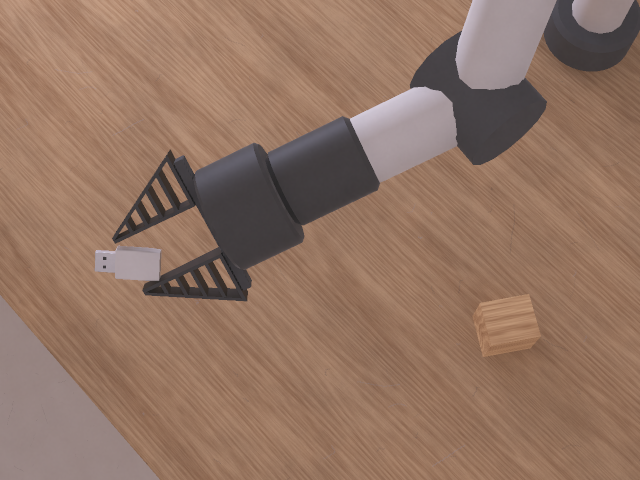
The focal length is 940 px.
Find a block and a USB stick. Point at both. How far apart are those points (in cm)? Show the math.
Block: pixel (506, 325), depth ≈ 63.0 cm
USB stick: pixel (130, 263), depth ≈ 54.6 cm
Offset across the image ≈ 23.9 cm
Depth offset = 63.0 - 54.6 = 8.4 cm
Straight-line distance = √(offset across the image² + depth offset²) = √(23.9² + 8.4²) = 25.3 cm
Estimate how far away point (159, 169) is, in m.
0.527
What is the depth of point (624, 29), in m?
0.710
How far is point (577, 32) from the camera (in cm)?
70.8
